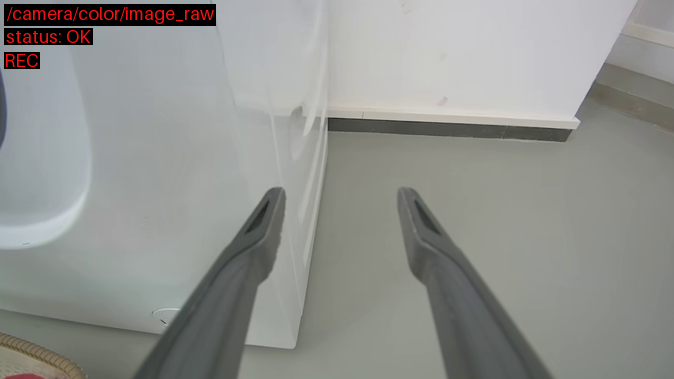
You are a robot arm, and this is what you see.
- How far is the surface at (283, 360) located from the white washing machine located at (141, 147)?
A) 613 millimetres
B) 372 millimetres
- B
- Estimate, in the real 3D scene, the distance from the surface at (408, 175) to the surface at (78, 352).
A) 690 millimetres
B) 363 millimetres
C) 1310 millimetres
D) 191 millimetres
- A
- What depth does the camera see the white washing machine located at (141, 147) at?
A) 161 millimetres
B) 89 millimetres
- A
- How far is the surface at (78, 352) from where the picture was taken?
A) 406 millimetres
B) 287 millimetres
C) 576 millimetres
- A
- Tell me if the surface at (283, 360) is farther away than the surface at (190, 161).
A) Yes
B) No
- A
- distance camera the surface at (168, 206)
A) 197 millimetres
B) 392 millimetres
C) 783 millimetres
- A
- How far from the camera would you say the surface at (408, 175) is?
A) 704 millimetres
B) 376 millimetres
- A
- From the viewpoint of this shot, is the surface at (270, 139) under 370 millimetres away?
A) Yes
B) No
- A
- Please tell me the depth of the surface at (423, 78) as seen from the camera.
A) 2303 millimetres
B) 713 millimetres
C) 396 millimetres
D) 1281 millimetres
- B
